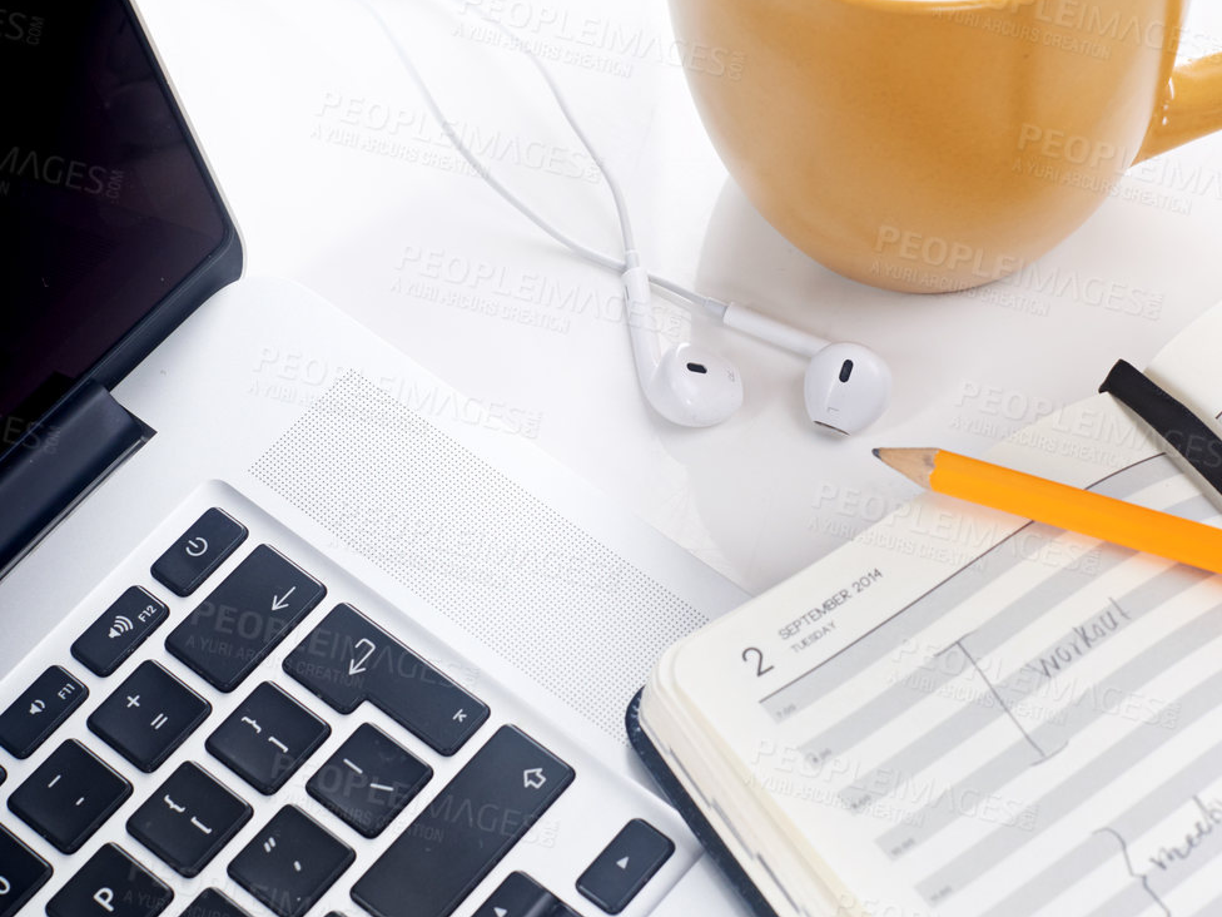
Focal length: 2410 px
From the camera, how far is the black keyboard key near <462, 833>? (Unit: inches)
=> 15.9
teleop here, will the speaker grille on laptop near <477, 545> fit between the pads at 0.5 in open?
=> no
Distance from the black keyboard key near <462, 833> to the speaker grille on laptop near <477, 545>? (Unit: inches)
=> 2.2
